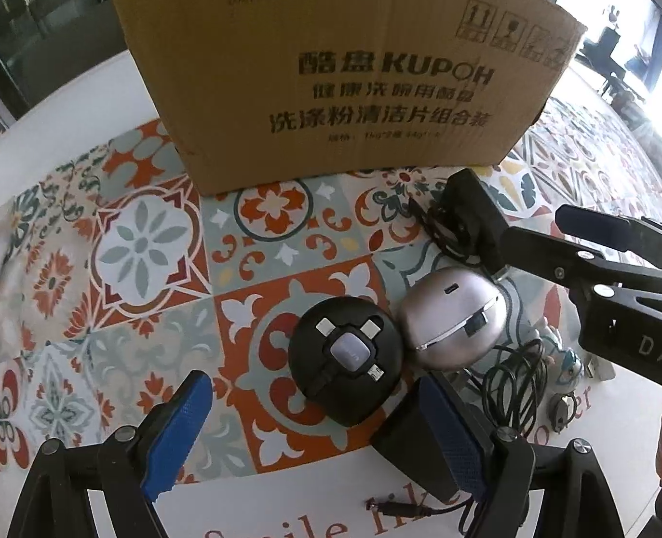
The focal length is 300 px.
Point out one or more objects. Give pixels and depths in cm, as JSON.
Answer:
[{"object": "round black gadget", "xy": [344, 357], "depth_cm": 12.0}, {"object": "cardboard box", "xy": [343, 78], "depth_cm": 11.6}]

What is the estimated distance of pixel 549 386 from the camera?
13.6cm

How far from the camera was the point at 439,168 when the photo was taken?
0.200 metres

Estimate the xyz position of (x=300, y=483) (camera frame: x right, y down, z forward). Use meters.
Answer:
(-0.014, 0.106, 0.119)

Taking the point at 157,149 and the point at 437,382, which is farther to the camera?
the point at 157,149

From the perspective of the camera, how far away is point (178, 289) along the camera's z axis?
0.154 metres

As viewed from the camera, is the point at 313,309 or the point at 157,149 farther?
the point at 157,149

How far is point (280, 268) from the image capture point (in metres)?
0.162

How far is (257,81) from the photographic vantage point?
10.8cm

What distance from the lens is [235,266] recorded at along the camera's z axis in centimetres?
16.2

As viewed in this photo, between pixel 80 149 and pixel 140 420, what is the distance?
0.272 metres

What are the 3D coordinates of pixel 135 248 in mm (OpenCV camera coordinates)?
(-127, -16, 163)

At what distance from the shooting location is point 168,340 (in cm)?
14.3

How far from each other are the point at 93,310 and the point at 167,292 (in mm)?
60

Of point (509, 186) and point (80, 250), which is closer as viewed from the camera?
point (80, 250)

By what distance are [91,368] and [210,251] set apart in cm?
10.9

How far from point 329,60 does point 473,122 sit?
0.100m

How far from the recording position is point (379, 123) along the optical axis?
0.488 ft
